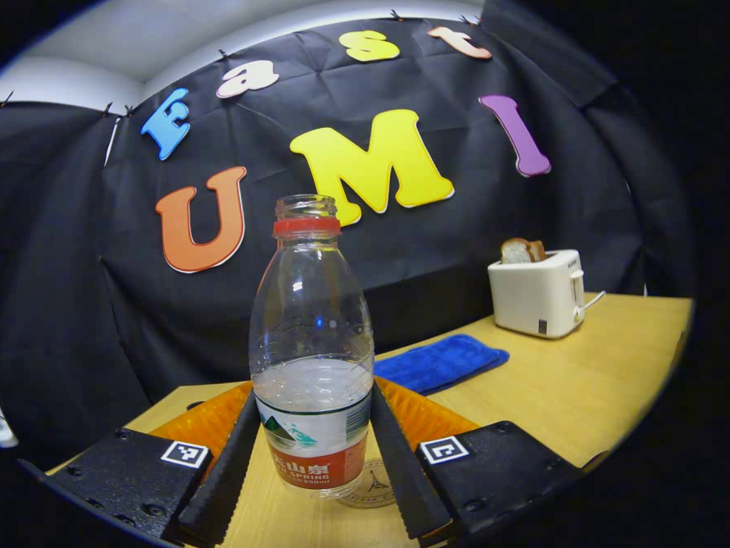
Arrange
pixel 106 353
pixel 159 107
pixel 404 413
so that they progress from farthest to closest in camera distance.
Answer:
1. pixel 159 107
2. pixel 106 353
3. pixel 404 413

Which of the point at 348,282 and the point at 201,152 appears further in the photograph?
the point at 201,152

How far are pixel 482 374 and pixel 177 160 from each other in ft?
3.220

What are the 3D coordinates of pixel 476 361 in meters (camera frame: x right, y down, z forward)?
(0.188, 0.158, 0.376)

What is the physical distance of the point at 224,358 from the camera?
549mm

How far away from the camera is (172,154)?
573mm

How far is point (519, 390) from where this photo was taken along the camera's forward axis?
0.283 metres

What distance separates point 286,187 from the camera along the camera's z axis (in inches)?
22.41

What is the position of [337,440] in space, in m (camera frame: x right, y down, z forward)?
(-0.008, 0.083, 0.091)

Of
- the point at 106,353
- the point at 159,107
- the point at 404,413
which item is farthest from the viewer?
the point at 159,107

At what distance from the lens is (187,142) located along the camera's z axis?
57.6cm

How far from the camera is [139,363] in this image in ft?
1.613

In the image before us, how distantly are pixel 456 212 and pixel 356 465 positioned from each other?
56.5cm

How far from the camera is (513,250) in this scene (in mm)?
474

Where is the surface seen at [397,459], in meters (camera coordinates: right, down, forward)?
(0.016, 0.076, 0.071)

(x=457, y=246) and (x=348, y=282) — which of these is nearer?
(x=348, y=282)

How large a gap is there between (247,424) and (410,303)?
50.6 cm

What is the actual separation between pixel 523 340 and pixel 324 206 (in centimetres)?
49.3

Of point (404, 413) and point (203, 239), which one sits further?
point (203, 239)

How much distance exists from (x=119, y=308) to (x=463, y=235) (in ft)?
3.074

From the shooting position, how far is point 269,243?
1.826ft

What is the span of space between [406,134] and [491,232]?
0.333 m

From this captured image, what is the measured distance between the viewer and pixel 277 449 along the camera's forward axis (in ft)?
0.299
